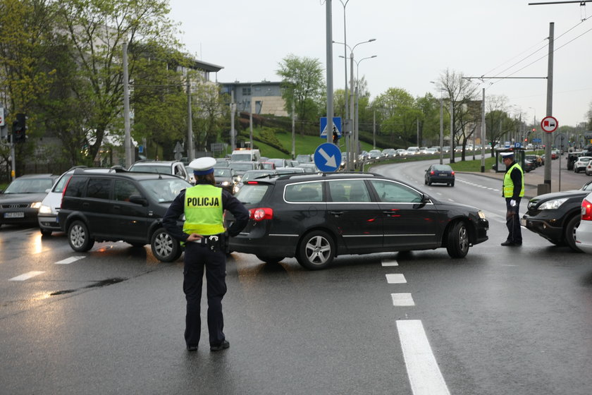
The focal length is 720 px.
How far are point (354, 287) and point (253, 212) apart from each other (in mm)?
2137

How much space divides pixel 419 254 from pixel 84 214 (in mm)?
6601

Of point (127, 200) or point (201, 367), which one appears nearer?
point (201, 367)

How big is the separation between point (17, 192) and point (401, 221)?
14.4 meters

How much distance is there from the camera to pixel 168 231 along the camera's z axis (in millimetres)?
6723

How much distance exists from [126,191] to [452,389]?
9.86 metres

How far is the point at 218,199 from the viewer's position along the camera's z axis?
21.3 feet

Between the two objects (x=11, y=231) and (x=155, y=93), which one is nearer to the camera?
(x=11, y=231)

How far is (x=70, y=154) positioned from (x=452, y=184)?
24895mm

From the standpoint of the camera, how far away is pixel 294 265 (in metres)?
12.0

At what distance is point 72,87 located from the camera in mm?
45156

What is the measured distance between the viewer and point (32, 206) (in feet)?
67.7

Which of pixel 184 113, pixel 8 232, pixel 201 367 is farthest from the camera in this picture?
pixel 184 113

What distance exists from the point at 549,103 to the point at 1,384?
30442 mm

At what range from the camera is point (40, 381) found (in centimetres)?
560

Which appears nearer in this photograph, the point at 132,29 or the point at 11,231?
the point at 11,231

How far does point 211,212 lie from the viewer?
254 inches

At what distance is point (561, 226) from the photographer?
1316 cm

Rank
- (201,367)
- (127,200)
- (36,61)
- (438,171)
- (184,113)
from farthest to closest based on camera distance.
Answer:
(184,113), (438,171), (36,61), (127,200), (201,367)

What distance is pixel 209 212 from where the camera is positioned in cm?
645

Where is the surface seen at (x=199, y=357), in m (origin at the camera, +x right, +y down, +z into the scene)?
(-0.83, 1.38, 6.23)

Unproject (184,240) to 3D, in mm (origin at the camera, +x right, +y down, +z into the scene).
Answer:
(-1002, 383, 6492)

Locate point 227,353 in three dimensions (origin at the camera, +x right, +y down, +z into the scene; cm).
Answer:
(-60, 137, 634)
